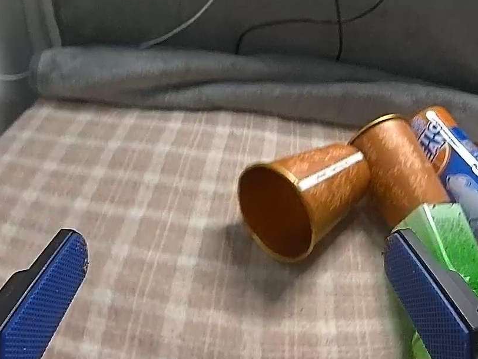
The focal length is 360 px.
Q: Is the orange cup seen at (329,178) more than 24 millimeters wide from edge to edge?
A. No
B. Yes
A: B
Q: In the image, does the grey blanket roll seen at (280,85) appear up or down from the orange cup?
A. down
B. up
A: B
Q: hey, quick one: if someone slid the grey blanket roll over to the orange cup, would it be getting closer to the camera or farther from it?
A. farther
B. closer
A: B
